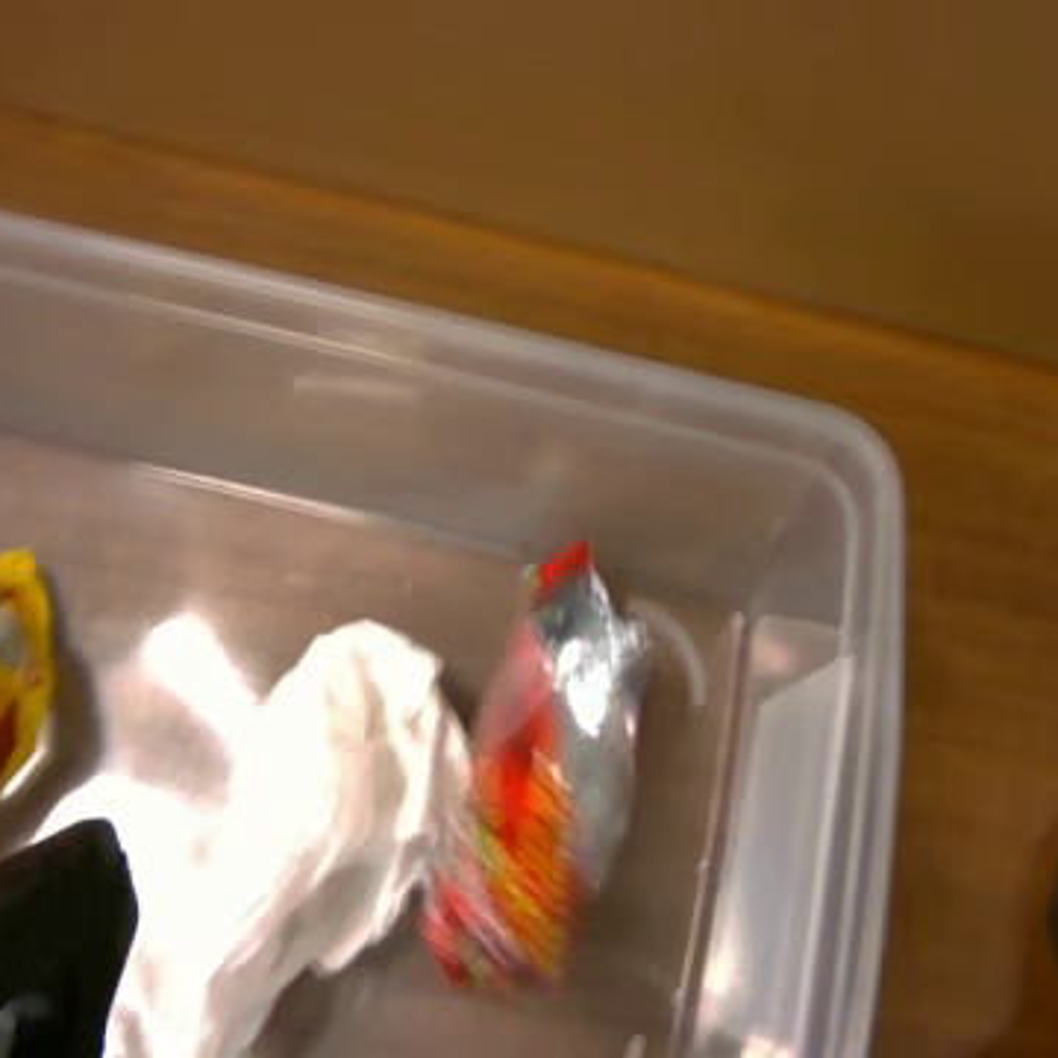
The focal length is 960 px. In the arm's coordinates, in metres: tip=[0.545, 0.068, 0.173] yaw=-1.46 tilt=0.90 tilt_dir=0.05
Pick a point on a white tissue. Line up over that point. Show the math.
White tissue: pixel (277, 871)
Spot straight below the gripper: (550, 940)
Offset right in the picture ≈ -0.066 m
Offset up in the picture ≈ 0.014 m
Picture right, in the arm's axes = (cos(yaw), sin(yaw)) = (cos(-1.46), sin(-1.46)) = (0.111, -0.994)
Picture up, in the arm's axes = (-sin(yaw), cos(yaw)) = (0.994, 0.111)
Move = offset right × picture right + offset up × picture up = -0.066 × (0.111, -0.994) + 0.014 × (0.994, 0.111) = (0.007, 0.067) m
Goal = tip + move = (0.545, 0.068) + (0.007, 0.067) = (0.552, 0.135) m
Distance to move = √(0.007² + 0.067²) = 0.067 m
Lined up to begin with (within 0.02 m)? 0.067 ≥ 0.02, so no
